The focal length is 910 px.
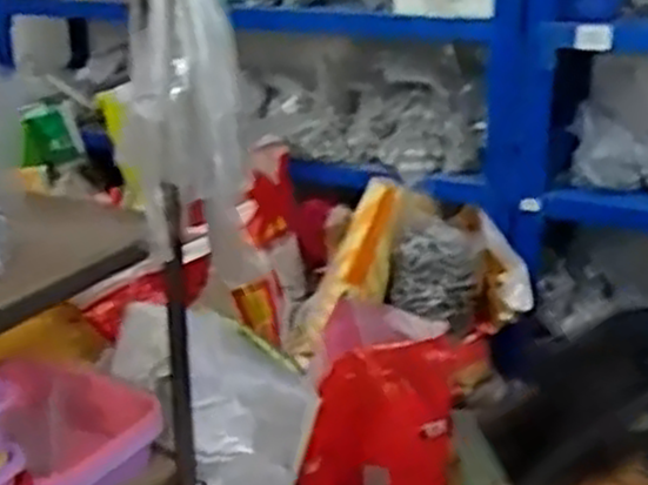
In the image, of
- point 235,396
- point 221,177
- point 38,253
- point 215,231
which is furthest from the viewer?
point 215,231

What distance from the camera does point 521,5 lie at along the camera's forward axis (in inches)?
87.61

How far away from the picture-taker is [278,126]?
2.585 meters

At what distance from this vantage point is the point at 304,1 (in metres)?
2.418

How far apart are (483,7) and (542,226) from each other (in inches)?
22.41

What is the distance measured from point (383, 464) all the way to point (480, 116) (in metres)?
1.183

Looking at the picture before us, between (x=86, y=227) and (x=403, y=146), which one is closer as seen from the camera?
(x=86, y=227)

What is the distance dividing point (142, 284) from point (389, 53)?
48.66 inches

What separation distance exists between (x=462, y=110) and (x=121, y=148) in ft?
4.873

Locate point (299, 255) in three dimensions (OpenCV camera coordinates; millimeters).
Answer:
(-73, 38, 2685)

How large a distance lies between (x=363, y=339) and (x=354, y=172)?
3.549 feet

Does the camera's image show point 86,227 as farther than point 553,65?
No

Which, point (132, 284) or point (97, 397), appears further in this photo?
point (132, 284)

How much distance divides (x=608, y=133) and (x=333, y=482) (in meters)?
1.157

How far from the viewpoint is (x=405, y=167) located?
8.095 ft

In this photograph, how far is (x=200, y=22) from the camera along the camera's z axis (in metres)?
0.987

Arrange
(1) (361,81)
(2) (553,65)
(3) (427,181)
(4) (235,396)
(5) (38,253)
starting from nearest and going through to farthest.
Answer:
1. (5) (38,253)
2. (4) (235,396)
3. (2) (553,65)
4. (3) (427,181)
5. (1) (361,81)

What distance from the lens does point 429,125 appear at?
2.479 meters

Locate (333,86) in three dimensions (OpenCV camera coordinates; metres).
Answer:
(0.029, -0.480, 2.803)

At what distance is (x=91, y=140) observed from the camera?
2.827 meters

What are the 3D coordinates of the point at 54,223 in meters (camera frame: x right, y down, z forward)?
(-0.320, -0.022, 1.083)

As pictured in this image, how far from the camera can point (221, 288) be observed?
5.181 feet

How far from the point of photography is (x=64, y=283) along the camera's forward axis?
0.993 meters
